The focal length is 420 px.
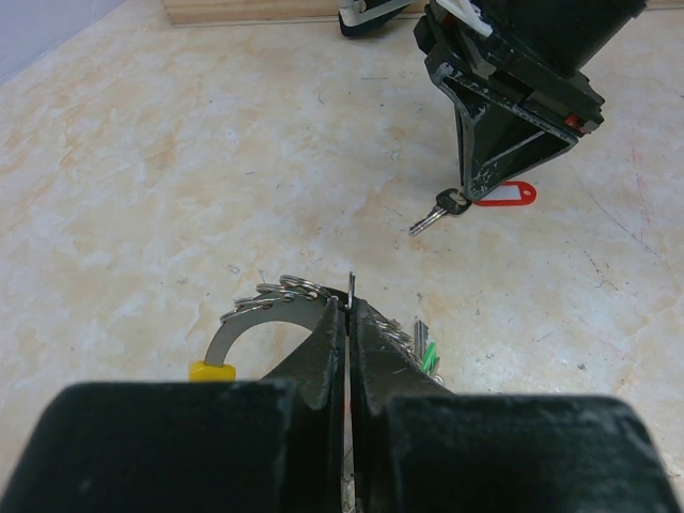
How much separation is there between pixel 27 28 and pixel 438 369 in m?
0.563

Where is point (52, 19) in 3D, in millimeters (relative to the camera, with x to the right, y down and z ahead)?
(-338, -273, 475)

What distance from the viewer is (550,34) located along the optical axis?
0.632ft

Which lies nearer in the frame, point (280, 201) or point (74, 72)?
point (280, 201)

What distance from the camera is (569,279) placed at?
0.880ft

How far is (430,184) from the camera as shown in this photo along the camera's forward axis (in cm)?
32.0

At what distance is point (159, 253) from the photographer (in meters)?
0.312

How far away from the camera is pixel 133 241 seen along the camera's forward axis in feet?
1.054

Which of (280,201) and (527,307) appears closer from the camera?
(527,307)

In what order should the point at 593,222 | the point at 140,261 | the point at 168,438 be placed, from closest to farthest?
1. the point at 168,438
2. the point at 593,222
3. the point at 140,261

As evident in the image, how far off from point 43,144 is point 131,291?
0.698ft

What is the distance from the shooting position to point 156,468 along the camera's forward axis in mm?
31

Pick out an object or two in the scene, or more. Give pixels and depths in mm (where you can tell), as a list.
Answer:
- green tag (430, 358): 247 mm
- yellow tag (212, 371)
- keyring (243, 325)

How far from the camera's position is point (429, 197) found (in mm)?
314

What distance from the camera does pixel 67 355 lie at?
0.276 meters

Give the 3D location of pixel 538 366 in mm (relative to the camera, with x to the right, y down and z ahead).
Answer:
(111, 63, 242)

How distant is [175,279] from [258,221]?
0.239 ft

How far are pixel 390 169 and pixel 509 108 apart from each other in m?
0.126
